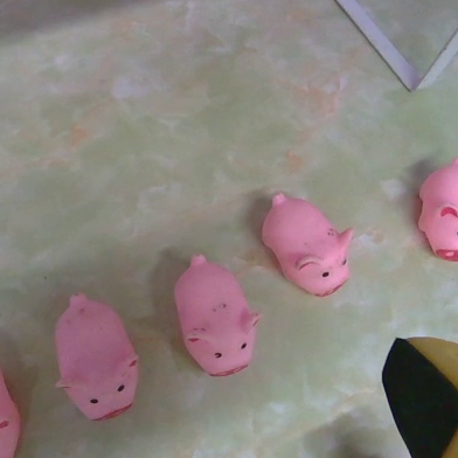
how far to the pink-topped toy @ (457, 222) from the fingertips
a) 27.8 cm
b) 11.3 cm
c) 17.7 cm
c)
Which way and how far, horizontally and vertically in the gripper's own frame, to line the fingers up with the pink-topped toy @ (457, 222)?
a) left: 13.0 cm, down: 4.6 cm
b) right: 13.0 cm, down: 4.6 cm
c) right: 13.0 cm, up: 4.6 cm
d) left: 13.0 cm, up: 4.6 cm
b)
